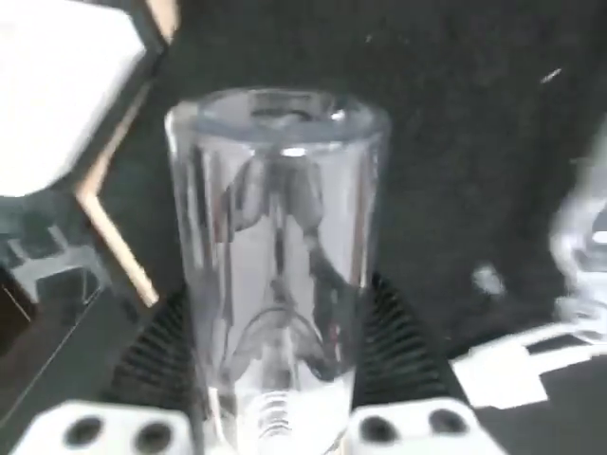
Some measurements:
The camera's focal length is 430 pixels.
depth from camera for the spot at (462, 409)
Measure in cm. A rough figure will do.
8 centimeters.
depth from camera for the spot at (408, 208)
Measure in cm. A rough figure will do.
14 centimeters.
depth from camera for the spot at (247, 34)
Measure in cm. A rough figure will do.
11 centimeters.
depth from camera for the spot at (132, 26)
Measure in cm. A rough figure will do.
11 centimeters.
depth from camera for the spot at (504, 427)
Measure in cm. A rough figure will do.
18 centimeters.
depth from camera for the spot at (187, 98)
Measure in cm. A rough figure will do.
12 centimeters.
